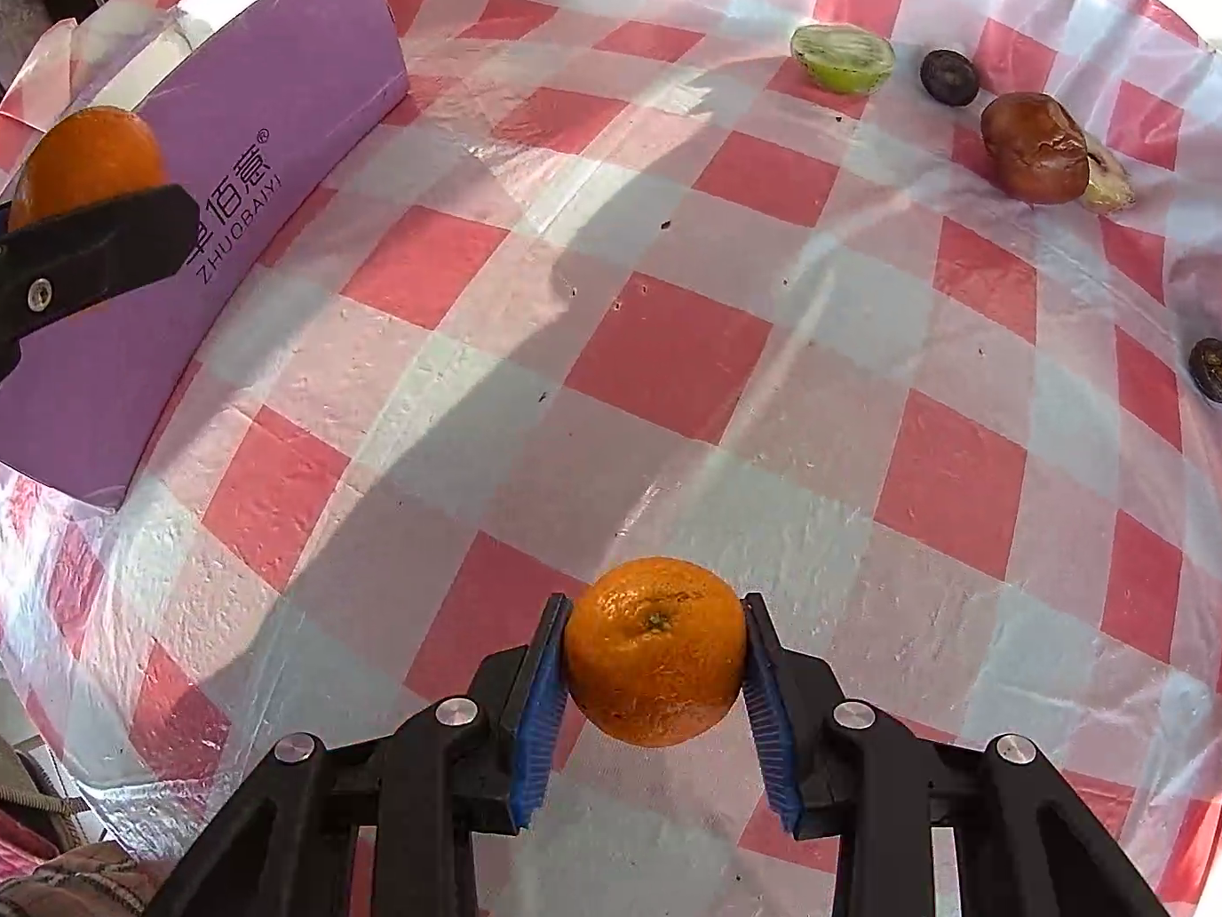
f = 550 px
If the smaller orange at (656, 651) is nudged a bit to the right in the camera view, does the horizontal gap between it and the brown fruit at (1031, 149) shrink?
yes

If this image were projected onto a thin translucent screen, which side of the smaller orange at (656, 651) would the brown fruit at (1031, 149) seem to be on, right or left, to someone standing beside the projector?
right

If the camera fired its flash, would the smaller orange at (656, 651) catch more of that light than the brown fruit at (1031, 149)?
yes

If a flash went off at the camera, which object would its light reach last, the smaller orange at (656, 651) or the brown fruit at (1031, 149)?
the brown fruit

